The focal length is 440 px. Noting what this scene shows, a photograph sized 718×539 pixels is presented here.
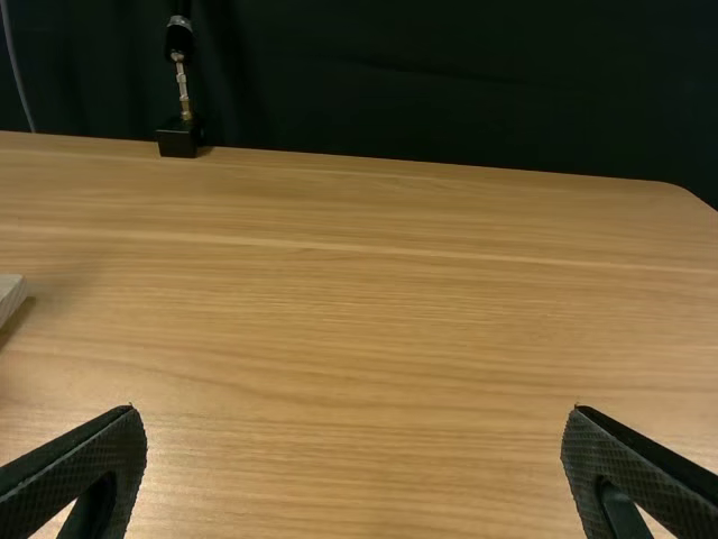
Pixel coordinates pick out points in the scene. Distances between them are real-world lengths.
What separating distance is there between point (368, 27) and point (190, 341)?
52.3 centimetres

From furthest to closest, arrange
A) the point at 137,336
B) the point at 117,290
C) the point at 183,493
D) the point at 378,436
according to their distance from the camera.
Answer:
the point at 117,290 → the point at 137,336 → the point at 378,436 → the point at 183,493

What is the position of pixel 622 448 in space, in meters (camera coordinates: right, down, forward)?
(0.046, 0.030, 0.074)

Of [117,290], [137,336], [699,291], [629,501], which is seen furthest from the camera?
[699,291]

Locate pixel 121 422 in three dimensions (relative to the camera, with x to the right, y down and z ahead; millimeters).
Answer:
(-46, 30, 87)

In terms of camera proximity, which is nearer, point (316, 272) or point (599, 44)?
point (316, 272)

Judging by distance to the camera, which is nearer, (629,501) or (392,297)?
(629,501)

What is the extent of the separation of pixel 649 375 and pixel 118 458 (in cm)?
34.9

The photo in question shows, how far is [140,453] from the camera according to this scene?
9.4cm

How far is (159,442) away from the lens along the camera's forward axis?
24.4cm

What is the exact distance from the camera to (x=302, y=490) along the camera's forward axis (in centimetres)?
22.9

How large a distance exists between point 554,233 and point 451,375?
25.6 centimetres

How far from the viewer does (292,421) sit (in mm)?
262

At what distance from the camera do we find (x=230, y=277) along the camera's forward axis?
0.369 m

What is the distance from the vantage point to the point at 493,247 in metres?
0.439

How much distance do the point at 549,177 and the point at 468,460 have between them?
1.529 ft

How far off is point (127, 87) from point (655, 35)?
0.780m

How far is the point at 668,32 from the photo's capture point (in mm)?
596

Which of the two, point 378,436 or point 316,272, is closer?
point 378,436

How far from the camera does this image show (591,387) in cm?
29.9

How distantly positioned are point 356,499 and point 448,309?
174 millimetres

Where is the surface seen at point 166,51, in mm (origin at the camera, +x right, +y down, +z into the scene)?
(-230, -273, 535)

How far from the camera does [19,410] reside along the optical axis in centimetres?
25.4
